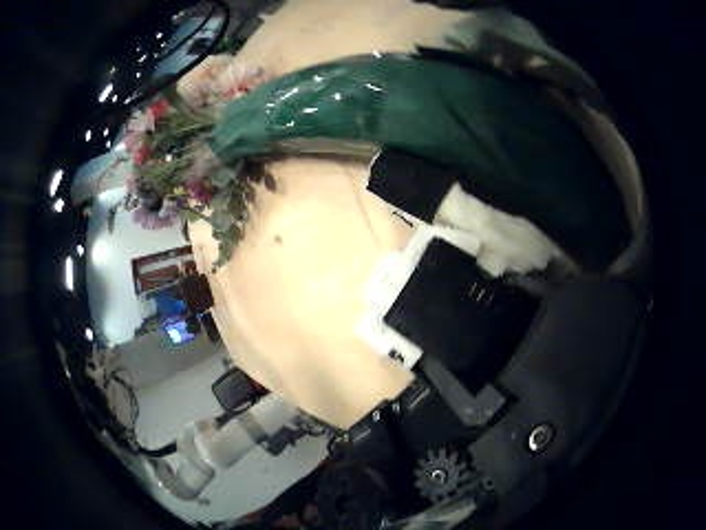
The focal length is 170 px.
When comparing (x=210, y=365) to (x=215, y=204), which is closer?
(x=215, y=204)

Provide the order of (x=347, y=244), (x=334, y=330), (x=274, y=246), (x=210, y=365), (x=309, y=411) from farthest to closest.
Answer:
(x=210, y=365), (x=309, y=411), (x=274, y=246), (x=334, y=330), (x=347, y=244)

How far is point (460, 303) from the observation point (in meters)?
0.040

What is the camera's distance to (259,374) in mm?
322

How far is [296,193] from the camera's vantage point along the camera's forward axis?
111mm

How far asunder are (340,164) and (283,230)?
2.77 inches

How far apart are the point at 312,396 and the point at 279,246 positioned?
19.5 cm

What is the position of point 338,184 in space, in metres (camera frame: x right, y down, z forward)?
(-0.005, -0.044, 0.090)

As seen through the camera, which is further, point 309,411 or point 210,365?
point 210,365

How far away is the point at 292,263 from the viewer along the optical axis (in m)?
0.130

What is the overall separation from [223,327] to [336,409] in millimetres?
497

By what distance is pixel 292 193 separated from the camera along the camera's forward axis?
113 mm

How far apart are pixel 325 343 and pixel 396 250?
0.098m

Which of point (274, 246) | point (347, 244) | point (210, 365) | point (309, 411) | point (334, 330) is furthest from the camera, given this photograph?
point (210, 365)

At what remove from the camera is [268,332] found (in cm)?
19.9

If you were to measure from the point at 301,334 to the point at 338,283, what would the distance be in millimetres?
80

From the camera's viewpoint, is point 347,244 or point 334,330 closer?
point 347,244

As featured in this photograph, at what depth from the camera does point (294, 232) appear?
4.74 inches

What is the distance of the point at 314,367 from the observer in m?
0.150

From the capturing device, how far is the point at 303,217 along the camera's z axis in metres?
0.111

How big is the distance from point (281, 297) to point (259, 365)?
26.2 cm

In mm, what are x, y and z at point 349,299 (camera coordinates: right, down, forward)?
(1, 24, 103)

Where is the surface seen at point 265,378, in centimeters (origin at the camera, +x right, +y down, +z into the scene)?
(-18.0, 25.9, 29.5)
